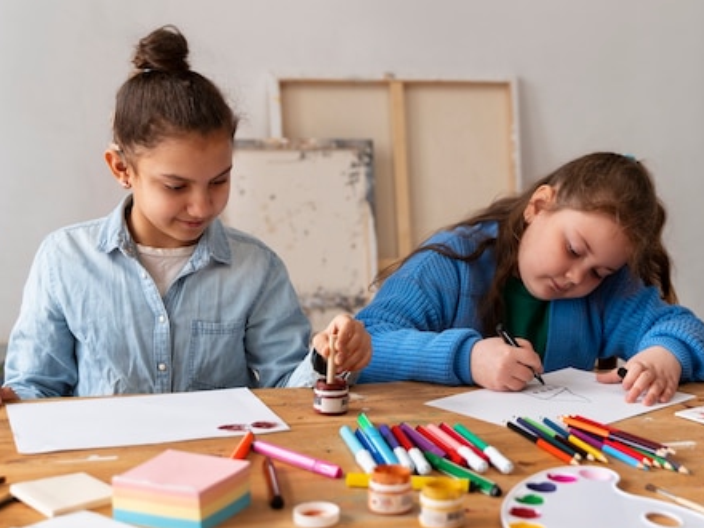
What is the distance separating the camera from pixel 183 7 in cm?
285

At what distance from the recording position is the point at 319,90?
2928 millimetres

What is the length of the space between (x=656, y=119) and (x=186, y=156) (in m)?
2.24

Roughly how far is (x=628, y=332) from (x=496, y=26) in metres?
1.70

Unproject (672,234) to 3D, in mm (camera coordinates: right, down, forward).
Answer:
(1149, -106, 3240)

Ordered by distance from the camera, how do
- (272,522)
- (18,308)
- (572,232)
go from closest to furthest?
1. (272,522)
2. (572,232)
3. (18,308)

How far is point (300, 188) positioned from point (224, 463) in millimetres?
2049

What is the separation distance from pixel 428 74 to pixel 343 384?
201 cm

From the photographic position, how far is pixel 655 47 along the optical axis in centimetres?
316

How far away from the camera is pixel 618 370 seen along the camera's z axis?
133 centimetres

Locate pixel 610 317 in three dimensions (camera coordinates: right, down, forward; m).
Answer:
(0.47, 0.10, 1.65)

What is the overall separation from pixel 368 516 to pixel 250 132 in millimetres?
2208

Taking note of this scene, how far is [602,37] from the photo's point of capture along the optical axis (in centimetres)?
313

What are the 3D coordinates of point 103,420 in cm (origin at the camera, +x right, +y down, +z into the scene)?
(-30, 19, 113)

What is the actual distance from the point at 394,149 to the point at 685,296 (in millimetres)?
1239

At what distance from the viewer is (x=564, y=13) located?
3.09 m

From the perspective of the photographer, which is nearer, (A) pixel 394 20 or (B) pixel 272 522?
(B) pixel 272 522

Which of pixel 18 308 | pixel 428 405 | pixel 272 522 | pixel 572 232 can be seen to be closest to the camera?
pixel 272 522

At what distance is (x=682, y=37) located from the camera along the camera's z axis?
3.17m

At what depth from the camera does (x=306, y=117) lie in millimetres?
2921

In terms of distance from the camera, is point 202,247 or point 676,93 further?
point 676,93

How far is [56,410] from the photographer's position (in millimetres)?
1176

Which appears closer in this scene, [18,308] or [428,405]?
[428,405]
